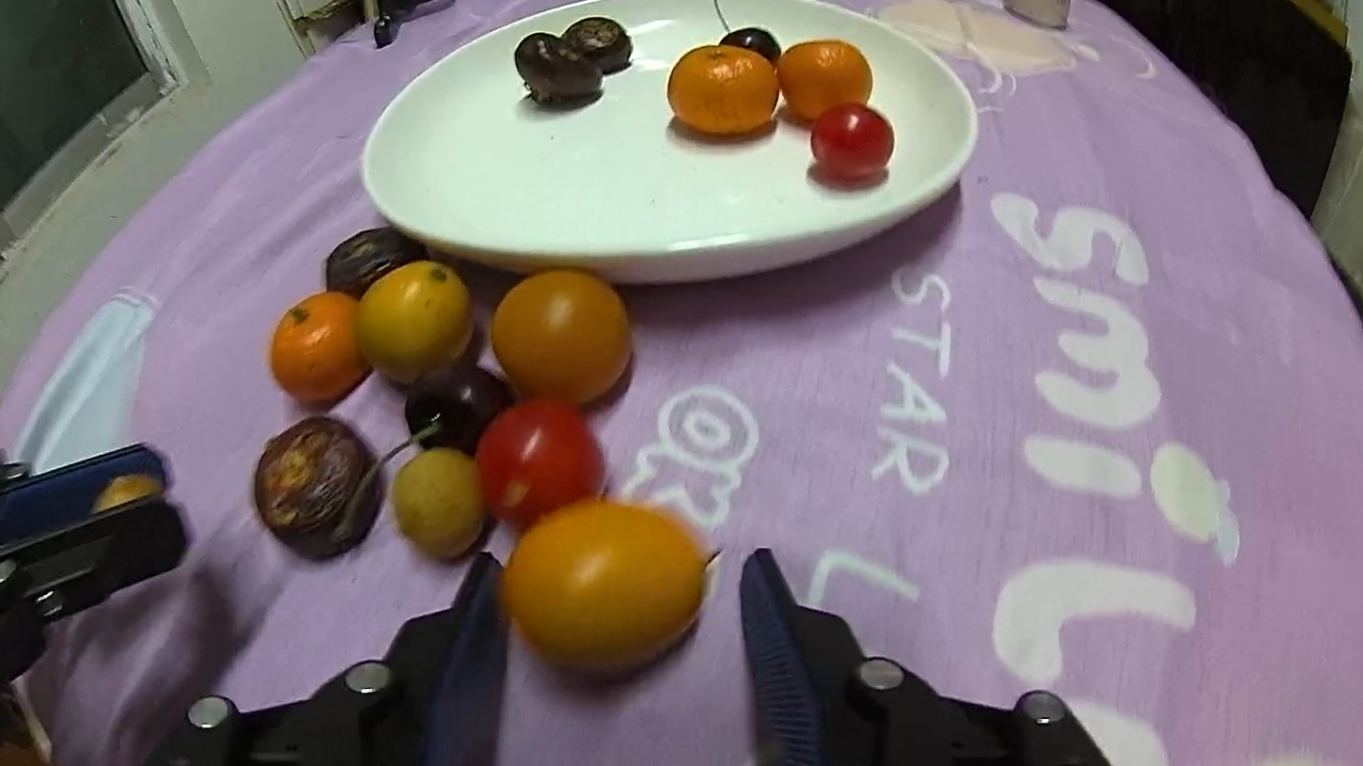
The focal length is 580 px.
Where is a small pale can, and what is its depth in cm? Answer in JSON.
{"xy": [1035, 2], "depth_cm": 30.4}
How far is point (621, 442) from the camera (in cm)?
15.0
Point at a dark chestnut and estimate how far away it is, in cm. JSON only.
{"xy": [549, 66], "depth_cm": 22.7}
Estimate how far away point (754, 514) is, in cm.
13.4
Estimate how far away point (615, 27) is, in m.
0.26
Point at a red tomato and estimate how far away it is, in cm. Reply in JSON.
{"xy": [539, 456], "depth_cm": 12.1}
